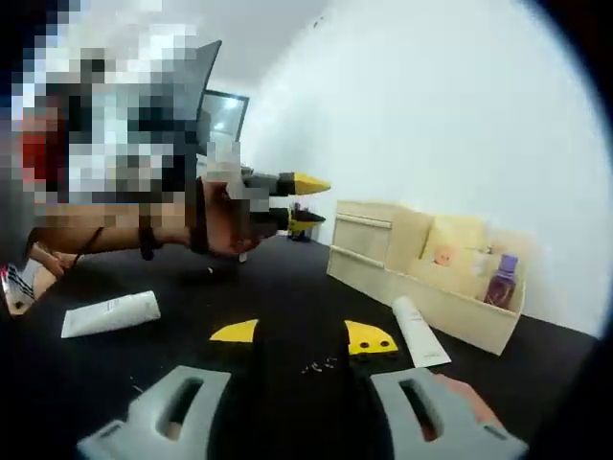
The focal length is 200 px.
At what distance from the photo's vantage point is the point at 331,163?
2.479 ft

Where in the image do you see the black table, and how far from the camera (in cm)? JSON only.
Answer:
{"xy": [287, 287], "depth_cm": 29.8}

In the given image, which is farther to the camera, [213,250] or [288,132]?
[288,132]

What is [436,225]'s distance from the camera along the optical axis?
0.327 meters

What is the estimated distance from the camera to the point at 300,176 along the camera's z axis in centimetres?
24.6

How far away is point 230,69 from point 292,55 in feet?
3.594

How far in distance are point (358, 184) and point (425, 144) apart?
259 millimetres

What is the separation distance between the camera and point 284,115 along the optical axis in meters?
1.203

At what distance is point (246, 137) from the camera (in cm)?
205.6

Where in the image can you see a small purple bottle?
(502,278)

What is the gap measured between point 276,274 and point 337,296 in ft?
0.392

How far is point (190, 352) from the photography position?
0.393 ft

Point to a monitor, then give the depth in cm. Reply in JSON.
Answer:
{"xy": [222, 115], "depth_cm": 223.8}

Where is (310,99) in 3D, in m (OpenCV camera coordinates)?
(0.032, -0.700, 0.931)

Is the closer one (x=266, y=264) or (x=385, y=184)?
(x=266, y=264)

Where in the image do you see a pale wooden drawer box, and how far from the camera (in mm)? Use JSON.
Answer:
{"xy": [365, 238], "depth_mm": 318}

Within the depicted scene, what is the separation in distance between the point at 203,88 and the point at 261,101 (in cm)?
153.9

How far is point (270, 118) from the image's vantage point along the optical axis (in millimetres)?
1429

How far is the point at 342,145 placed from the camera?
2.323 feet

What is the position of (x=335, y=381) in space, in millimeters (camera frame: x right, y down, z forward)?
(23, 114, 119)

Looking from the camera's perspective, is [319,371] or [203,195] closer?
[319,371]
